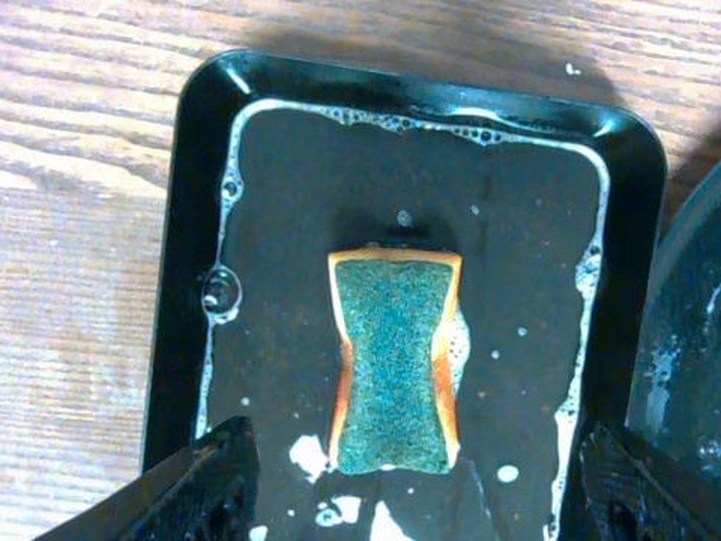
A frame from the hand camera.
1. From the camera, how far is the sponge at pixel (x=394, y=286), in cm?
19.2
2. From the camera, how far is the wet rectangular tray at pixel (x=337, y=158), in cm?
21.4
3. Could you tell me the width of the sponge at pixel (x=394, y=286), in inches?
1.7
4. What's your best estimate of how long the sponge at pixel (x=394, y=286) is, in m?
0.087
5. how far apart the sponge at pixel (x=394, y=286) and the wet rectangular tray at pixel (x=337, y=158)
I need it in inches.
2.6
